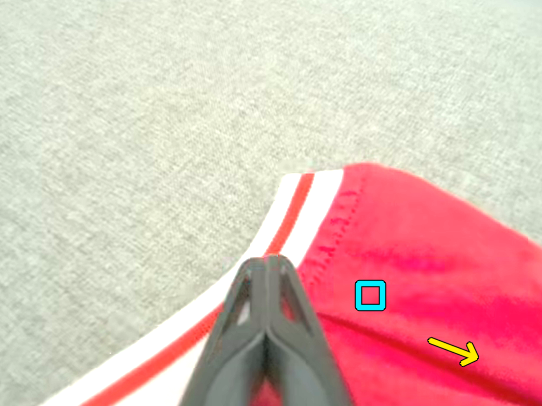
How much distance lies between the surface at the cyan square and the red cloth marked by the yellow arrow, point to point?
1.0 inches
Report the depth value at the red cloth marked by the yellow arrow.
3.7 inches
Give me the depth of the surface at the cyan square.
4.1 inches
